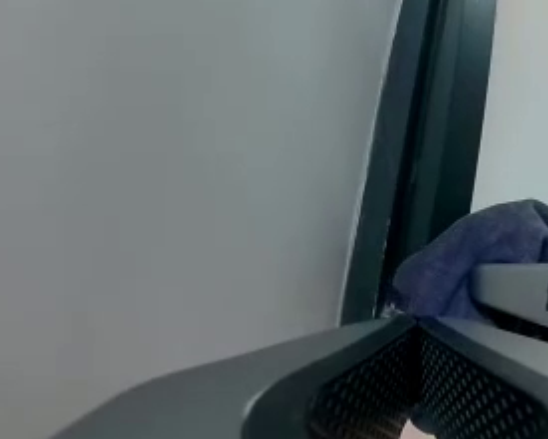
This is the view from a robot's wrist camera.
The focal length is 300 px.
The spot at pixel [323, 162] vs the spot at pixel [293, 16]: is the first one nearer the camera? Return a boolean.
False

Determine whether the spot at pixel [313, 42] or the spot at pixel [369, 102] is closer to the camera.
The spot at pixel [313, 42].

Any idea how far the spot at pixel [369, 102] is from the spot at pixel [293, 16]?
11.5 centimetres.

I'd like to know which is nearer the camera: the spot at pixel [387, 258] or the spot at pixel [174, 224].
The spot at pixel [174, 224].

